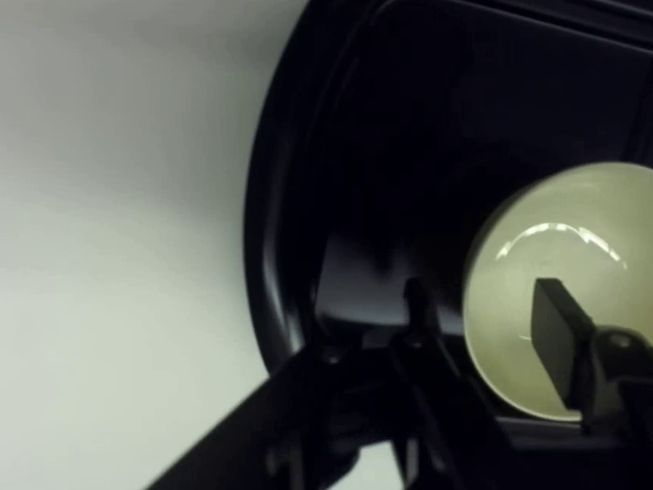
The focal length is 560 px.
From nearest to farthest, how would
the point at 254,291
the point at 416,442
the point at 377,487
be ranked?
the point at 416,442 < the point at 254,291 < the point at 377,487

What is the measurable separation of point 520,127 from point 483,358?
0.254 ft

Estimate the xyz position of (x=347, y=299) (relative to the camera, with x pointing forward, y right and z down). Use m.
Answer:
(0.196, 0.007, 0.019)

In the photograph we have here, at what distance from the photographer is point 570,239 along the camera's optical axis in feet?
0.588

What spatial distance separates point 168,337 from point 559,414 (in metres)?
0.129

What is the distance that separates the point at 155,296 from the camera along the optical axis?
0.191 m

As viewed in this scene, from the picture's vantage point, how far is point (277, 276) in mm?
163

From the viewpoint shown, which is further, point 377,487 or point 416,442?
point 377,487

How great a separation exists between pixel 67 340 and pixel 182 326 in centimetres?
3.6

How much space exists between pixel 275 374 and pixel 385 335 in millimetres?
89

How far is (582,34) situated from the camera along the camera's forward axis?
0.176 metres

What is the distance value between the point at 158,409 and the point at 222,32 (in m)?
0.127

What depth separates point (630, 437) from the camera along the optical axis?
0.294 feet

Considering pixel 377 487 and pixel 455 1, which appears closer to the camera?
pixel 455 1

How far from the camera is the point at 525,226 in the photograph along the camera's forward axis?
18.0 centimetres

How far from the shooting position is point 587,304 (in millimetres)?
183

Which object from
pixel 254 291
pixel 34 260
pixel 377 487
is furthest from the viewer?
pixel 377 487

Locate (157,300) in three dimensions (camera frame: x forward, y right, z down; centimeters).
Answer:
(19.2, -5.5, 1.8)

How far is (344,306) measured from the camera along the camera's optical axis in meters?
0.196

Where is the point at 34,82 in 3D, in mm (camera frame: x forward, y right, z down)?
(173, -84, -47)

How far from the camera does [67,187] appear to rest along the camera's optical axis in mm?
181

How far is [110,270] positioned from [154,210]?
0.025 m

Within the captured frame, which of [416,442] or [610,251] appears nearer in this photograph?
[416,442]
